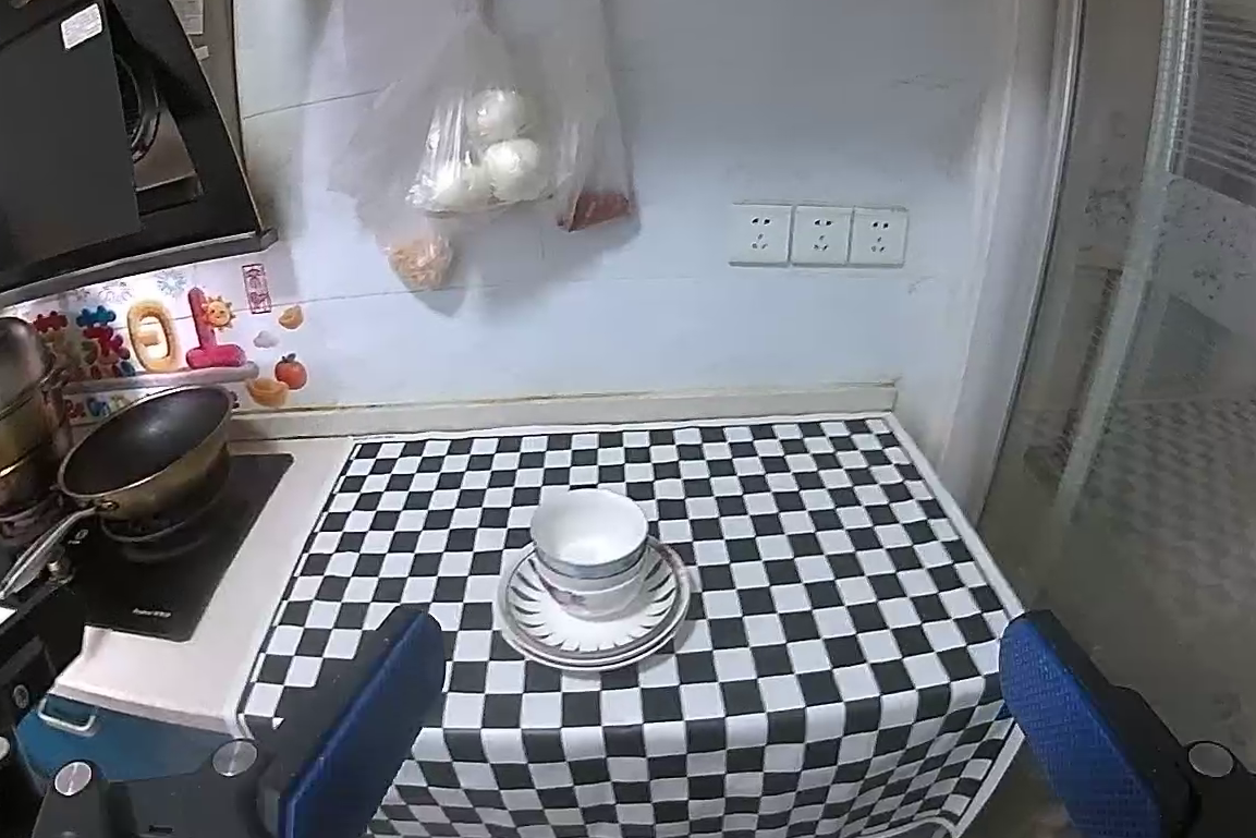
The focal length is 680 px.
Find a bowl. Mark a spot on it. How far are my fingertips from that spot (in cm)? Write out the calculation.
Where the fingertips would meet: pixel (731, 607), depth ≈ 12.9 cm
Bowl: pixel (588, 534), depth ≈ 66.9 cm
Forward = object depth - fingertip depth = 66.9 - 12.9 = 54.0 cm
Right of the fingertips ≈ -14.0 cm
Down from the fingertips ≈ 7.9 cm
Total distance = √(forward² + right² + down²) = √(54.0² + (-14.0)² + 7.9²) = 56.3 cm
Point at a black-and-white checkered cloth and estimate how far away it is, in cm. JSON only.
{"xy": [824, 706], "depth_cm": 63.1}
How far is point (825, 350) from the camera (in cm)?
107.1
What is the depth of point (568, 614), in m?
0.678
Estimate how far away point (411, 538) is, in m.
0.806
